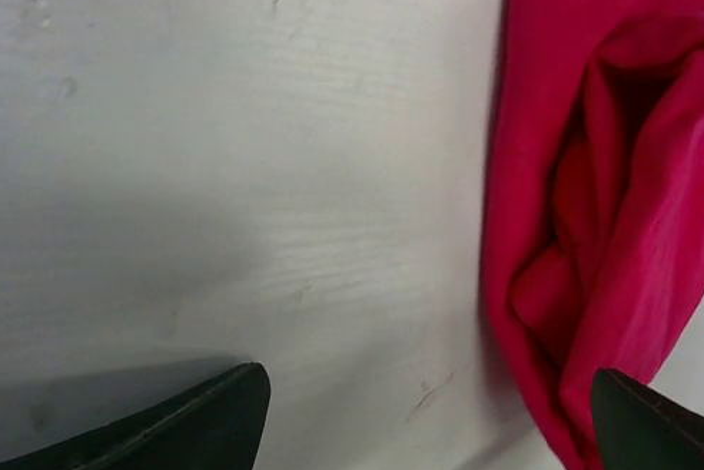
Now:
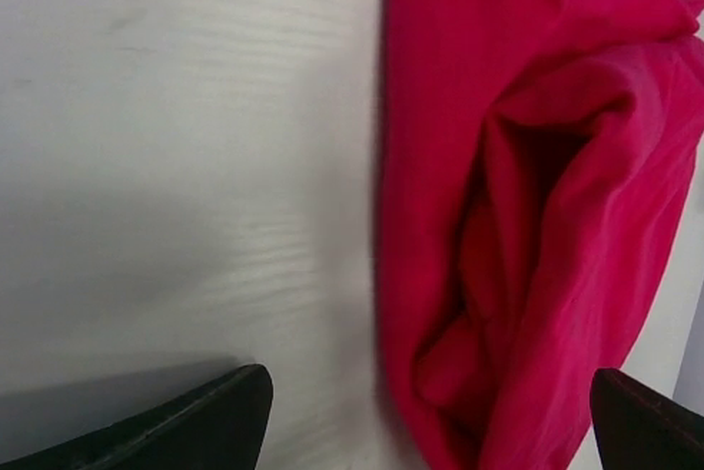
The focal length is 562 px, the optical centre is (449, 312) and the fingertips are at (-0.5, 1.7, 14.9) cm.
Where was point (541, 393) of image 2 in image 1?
[623, 310]
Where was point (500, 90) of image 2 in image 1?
[601, 40]
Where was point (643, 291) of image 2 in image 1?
out of view
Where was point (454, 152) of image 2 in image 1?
[557, 97]
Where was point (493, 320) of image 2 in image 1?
[584, 243]
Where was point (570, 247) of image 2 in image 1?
[658, 170]
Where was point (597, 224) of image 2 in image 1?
[684, 150]
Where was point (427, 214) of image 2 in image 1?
[530, 151]
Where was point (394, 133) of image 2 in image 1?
[508, 80]
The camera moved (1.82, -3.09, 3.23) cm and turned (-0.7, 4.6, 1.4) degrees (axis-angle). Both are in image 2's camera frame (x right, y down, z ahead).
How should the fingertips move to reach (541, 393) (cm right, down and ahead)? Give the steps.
In image 1: (623, 310)
Lens distortion: small
Corrected for the turn = (623, 310) rotated by (0.7, -4.6, -1.4) degrees = (574, 300)
Disparity in y = 300 - 393 = -93 px
Pixels from centre = 300 - 312 = -12 px
Depth = (focal length * move down - pixels from centre * move ahead) / disparity = (562 * (-3.09) - (-12) * 3.23) / (-93) = (-1736.58 - (-38.76)) / (-93) = -1697.82 / (-93) = 18.3 cm
Right of the camera = (x - centre x) * depth / focal length = (541 - 449) * 18.3 / 562 = 3.0 cm
Down from the camera = (y - centre y) * depth / focal length = (393 - 312) * 18.3 / 562 = 2.6 cm
Offset = (right, down, depth) - fingertips = (3.0, 2.6, 18.3) - (-0.5, 1.7, 14.9) = (3.5, 0.9, 3.4) cm
Between the fingers? no
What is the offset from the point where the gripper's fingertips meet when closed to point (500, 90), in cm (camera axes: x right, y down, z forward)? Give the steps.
In image 1: (601, 40)
Lens distortion: small
Corrected for the turn = (601, 40) rotated by (0.7, -4.6, -1.4) degrees = (548, 33)
Disparity in y = 33 - 90 = -57 px
Pixels from centre = 33 - 312 = -279 px
Depth = (focal length * move down - pixels from centre * move ahead) / disparity = (562 * (-3.09) - (-279) * 3.23) / (-57) = (-1736.58 - (-901.17)) / (-57) = -835.41 / (-57) = 14.7 cm
Right of the camera = (x - centre x) * depth / focal length = (500 - 449) * 14.7 / 562 = 1.3 cm
Down from the camera = (y - centre y) * depth / focal length = (90 - 312) * 14.7 / 562 = -5.8 cm
Offset = (right, down, depth) - fingertips = (1.3, -5.8, 14.7) - (-0.5, 1.7, 14.9) = (1.8, -7.5, -0.2) cm
Between the fingers? no
